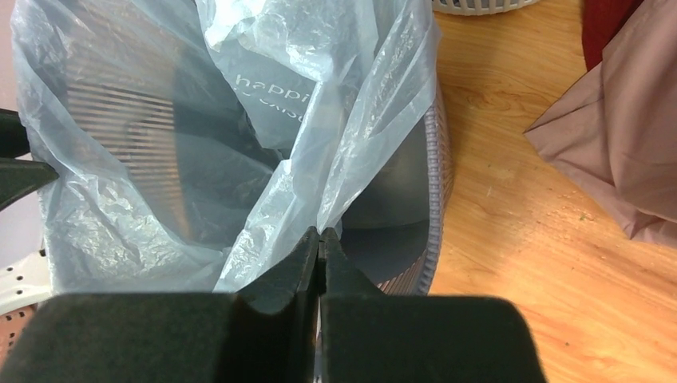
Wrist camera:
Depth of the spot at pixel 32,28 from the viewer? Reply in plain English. Roughly 20.8 centimetres from the viewpoint.
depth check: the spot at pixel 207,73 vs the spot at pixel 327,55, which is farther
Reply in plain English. Probably the spot at pixel 207,73.
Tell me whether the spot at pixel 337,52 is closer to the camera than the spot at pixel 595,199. yes
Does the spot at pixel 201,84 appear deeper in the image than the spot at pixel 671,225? yes
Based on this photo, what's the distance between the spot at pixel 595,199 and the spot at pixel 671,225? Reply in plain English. About 7.4 centimetres, straight-line.
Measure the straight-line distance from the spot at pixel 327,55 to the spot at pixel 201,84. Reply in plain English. My estimate is 17.7 centimetres.
